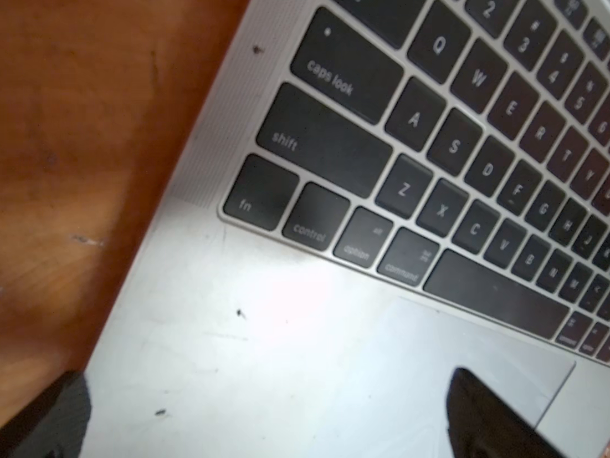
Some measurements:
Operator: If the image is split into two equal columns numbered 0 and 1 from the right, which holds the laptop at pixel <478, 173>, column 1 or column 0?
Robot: column 0
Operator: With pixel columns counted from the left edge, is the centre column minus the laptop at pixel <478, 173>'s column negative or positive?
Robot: negative
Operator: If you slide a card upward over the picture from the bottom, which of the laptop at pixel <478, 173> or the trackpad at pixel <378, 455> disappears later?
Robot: the laptop
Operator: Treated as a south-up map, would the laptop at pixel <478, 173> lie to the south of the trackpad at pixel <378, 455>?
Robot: yes
